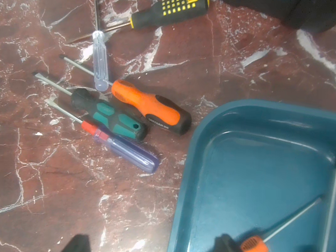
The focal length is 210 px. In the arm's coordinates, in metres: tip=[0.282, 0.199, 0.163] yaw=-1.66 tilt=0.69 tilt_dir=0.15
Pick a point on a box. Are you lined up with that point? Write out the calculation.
Box: pixel (262, 173)
Spot straight below the gripper: (176, 200)
Gap right in the image ≈ 0.091 m
Gap up in the image ≈ 0.028 m
Image right, in the arm's axes = (cos(yaw), sin(yaw)) = (cos(-1.66), sin(-1.66)) = (-0.089, -0.996)
Image up, in the arm's axes = (-sin(yaw), cos(yaw)) = (0.996, -0.089)
Move = gap right × image right + gap up × image up = 0.091 × (-0.089, -0.996) + 0.028 × (0.996, -0.089) = (0.020, -0.093) m
Goal = tip + move = (0.282, 0.199) + (0.020, -0.093) = (0.302, 0.106) m
Length of the move = √(0.020² + (-0.093)²) = 0.095 m
Lined up (within 0.02 m)? 0.095 ≥ 0.02, so no
